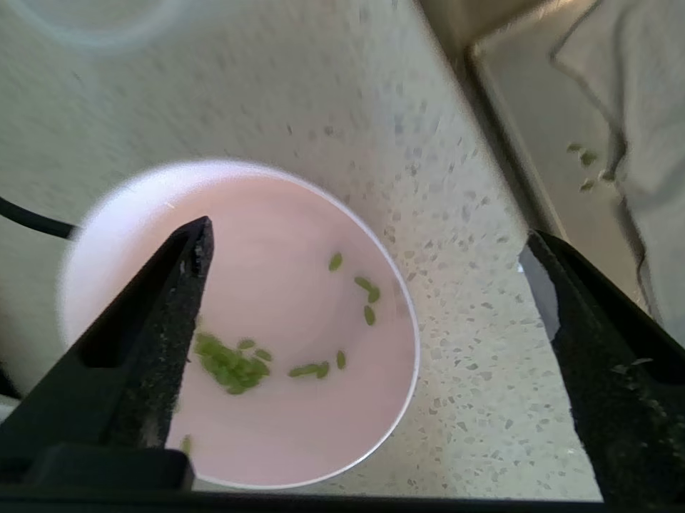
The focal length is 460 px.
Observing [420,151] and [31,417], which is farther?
[420,151]

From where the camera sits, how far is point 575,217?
349 millimetres

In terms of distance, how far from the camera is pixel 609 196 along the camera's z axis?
34.5 cm

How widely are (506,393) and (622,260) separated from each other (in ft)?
0.725

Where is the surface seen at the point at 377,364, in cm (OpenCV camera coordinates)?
(1.5, 4.6, 19.8)

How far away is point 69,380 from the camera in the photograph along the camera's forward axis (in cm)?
7.0

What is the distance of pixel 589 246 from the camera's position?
0.351 metres

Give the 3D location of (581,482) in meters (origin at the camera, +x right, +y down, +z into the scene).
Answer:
(0.101, 0.095, 0.194)

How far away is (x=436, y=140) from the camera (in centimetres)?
17.9

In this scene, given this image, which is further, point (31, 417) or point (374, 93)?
point (374, 93)

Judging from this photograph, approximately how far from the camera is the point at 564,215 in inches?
13.75

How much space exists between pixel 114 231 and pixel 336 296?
0.091 m

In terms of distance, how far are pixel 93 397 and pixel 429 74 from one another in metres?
0.158

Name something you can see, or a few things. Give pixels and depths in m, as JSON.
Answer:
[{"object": "bowl", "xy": [283, 412], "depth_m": 0.212}]

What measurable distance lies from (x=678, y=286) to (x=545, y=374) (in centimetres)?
23.3

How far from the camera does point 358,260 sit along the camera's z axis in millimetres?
191

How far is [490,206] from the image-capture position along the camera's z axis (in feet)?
0.594
